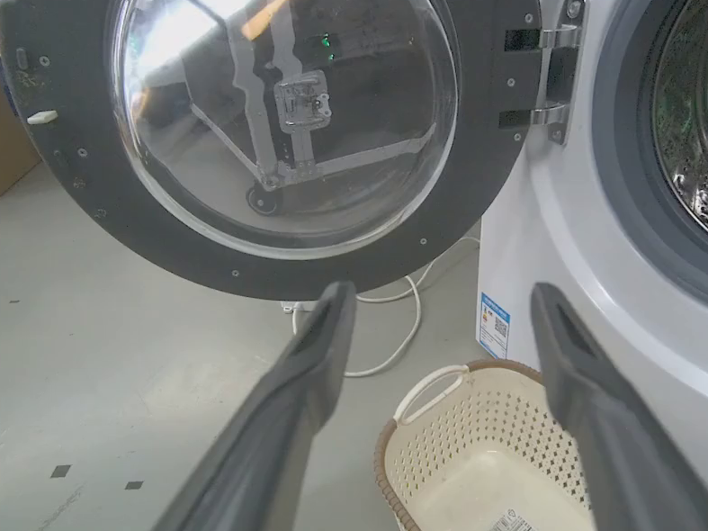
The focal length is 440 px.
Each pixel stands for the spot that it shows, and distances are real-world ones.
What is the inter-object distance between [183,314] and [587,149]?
2.709 ft

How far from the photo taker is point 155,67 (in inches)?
14.89

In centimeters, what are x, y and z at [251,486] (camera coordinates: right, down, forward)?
(-1.4, 3.1, 6.4)

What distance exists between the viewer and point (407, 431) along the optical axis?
0.503 meters

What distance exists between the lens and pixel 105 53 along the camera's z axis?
0.381 metres

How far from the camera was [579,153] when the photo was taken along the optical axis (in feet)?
1.433

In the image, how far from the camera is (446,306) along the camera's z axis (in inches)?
34.63

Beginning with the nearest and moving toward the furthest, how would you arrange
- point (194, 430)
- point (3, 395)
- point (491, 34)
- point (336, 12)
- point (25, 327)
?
point (336, 12) → point (491, 34) → point (194, 430) → point (3, 395) → point (25, 327)

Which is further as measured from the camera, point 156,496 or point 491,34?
point 156,496

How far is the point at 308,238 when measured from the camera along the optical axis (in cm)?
41.6

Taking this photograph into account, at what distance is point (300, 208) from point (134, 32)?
0.605 ft

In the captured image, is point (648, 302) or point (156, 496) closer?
point (648, 302)

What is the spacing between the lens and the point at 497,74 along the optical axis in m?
0.403

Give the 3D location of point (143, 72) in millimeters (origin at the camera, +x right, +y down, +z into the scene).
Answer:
(-166, -154, 380)

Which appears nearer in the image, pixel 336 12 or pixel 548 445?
pixel 336 12

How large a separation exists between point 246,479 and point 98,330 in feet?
3.339

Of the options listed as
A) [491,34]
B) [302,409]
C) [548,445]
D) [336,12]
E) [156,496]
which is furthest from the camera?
[156,496]

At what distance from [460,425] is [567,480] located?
0.152m

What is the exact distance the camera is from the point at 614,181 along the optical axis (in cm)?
40.8

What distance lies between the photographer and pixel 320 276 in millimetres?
505

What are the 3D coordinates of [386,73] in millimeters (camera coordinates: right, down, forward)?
(27, -158, 363)

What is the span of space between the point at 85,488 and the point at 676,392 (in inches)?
29.95
